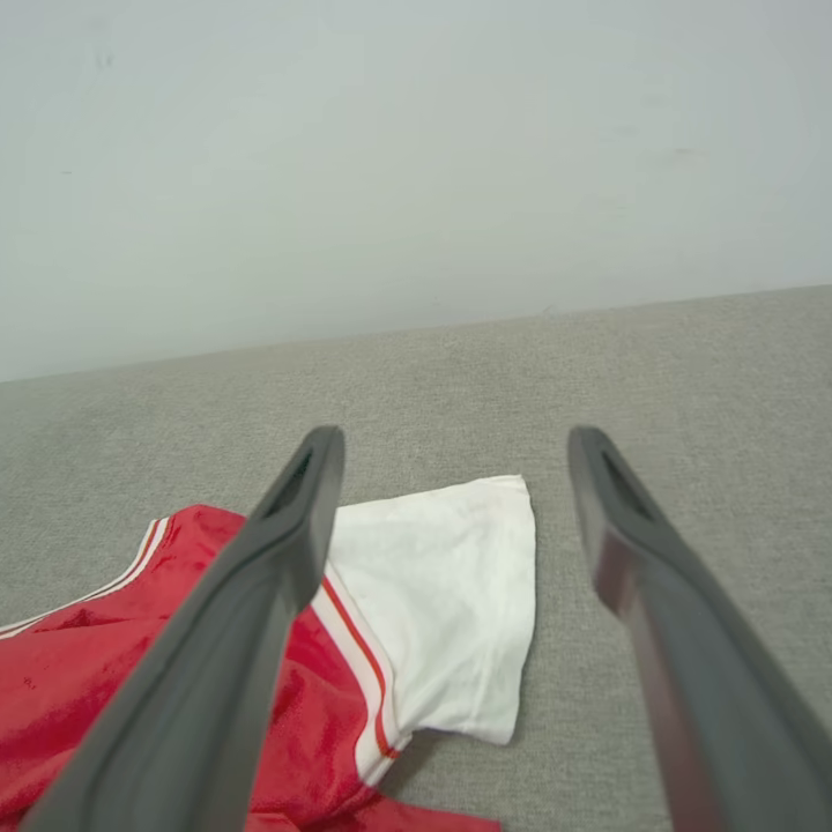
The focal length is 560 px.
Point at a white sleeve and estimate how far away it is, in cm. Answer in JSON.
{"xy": [432, 550], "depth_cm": 27.7}
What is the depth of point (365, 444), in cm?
36.2
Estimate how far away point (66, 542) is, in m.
0.340
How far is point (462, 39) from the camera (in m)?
0.505
